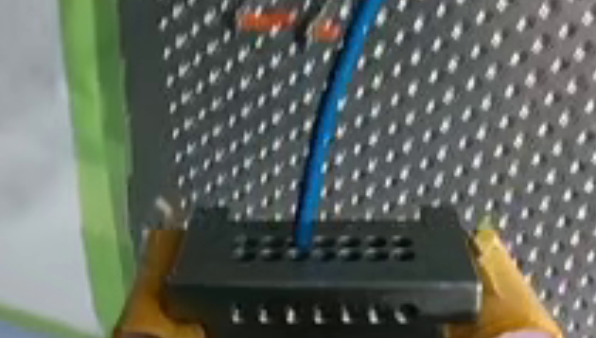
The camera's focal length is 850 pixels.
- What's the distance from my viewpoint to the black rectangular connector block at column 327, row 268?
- about 0.118 meters
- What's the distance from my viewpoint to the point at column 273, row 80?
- about 0.490 meters
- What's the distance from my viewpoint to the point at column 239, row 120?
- about 0.517 meters
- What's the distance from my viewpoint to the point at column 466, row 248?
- about 0.122 meters
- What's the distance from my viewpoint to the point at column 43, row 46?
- about 0.540 meters
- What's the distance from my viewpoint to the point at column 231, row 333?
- about 0.117 meters
